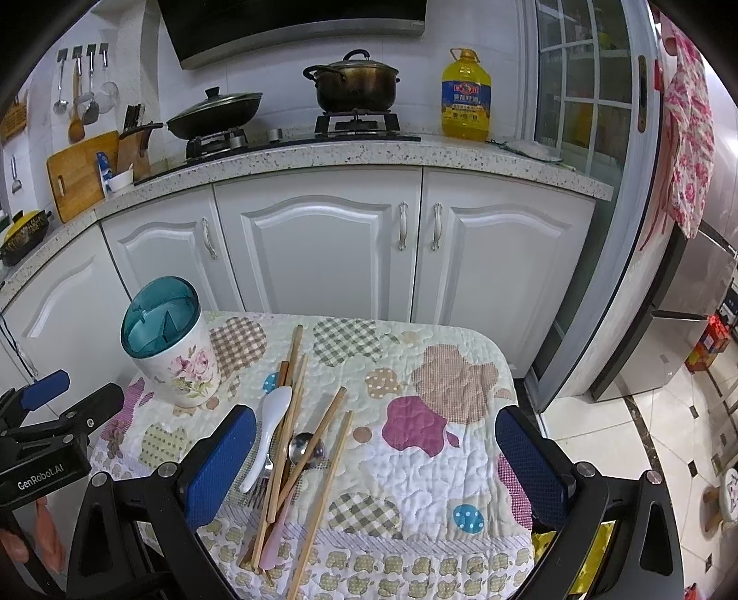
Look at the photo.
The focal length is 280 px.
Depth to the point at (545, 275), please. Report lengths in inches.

24.6 in

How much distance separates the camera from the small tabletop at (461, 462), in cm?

27.4 cm

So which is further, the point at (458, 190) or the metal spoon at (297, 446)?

The point at (458, 190)

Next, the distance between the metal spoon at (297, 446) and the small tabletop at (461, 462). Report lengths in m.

0.178 m

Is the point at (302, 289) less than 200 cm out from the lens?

Yes

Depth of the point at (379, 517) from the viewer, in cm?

23.1 cm

